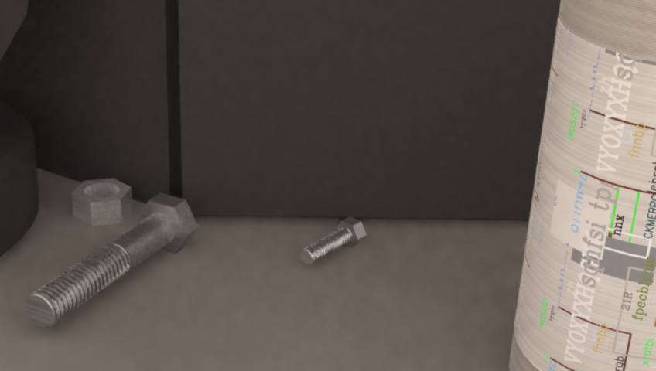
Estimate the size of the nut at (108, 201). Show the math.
Actual size ≈ 2.2 cm
Edge pixels: (73, 205), (131, 199)
Size in the image = sqrt((131 - 73)^2 + (205 - 199)^2) = 58 px
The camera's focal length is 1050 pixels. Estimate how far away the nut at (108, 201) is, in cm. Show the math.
Distance = focal length * actual size / size in the image = 1050 * 2.2 / 58 = 39.8 cm
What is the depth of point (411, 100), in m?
0.379
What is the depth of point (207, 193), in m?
0.391
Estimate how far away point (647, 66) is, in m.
0.242
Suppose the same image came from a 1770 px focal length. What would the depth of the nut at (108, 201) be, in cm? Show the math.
Distance = focal length * actual size / size in the image = 1770 * 2.2 / 58 = 67.1 cm
